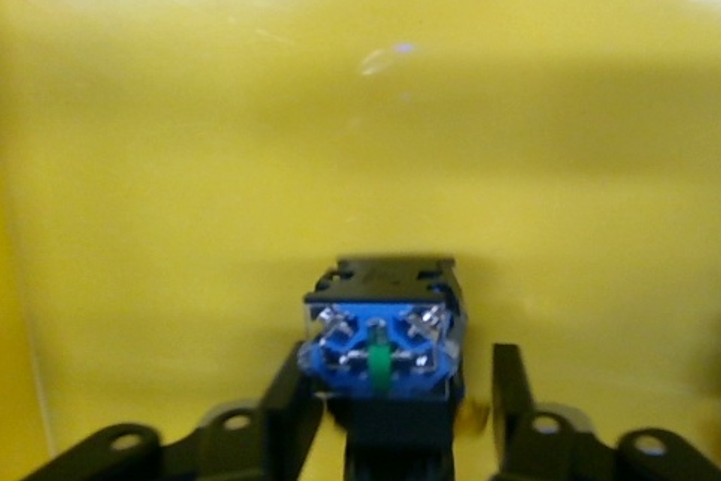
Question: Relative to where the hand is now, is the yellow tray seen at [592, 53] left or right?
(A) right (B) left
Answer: (A) right

